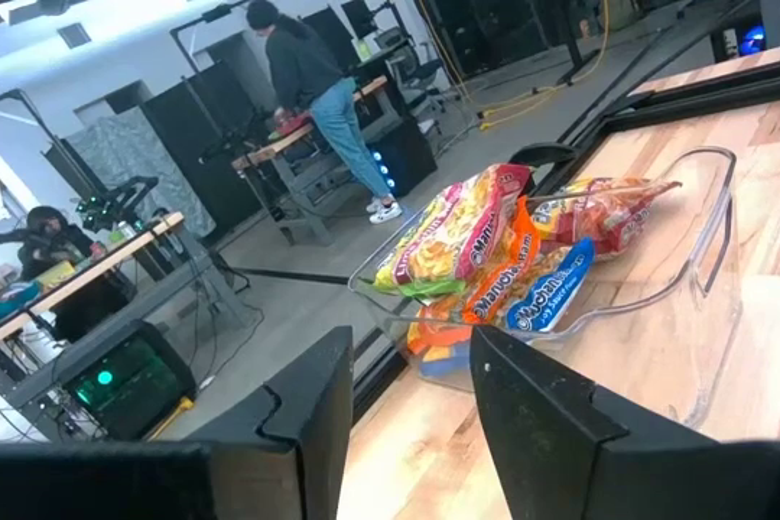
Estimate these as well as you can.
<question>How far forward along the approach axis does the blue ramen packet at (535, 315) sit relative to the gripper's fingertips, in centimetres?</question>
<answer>21.5 cm along the approach axis.</answer>
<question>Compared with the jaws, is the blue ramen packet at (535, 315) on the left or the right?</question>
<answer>I'm going with right.</answer>
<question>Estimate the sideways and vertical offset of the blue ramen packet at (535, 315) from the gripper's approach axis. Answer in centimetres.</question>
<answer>The gripper should go 10.7 cm right and 9.8 cm down.</answer>
